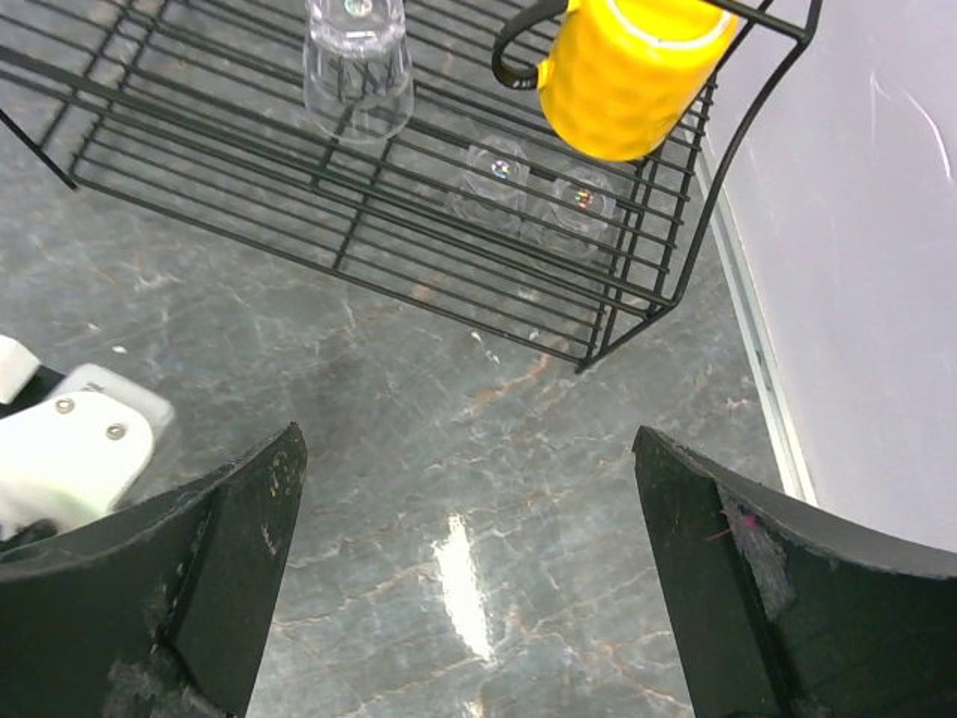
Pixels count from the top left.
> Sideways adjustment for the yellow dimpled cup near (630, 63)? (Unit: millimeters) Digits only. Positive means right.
81
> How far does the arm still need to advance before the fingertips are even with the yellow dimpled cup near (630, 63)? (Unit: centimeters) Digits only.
21.9
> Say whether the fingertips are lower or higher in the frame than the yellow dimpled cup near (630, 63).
lower
